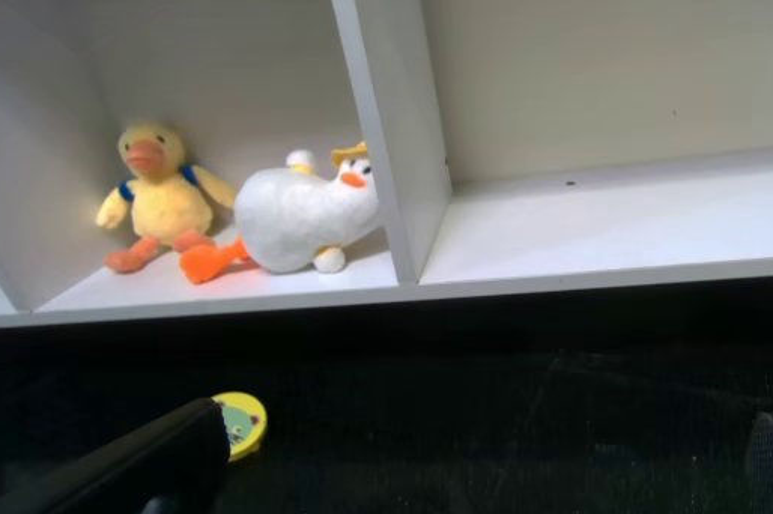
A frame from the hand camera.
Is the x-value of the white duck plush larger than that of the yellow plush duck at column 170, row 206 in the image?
yes

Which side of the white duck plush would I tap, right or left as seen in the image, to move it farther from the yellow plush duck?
left

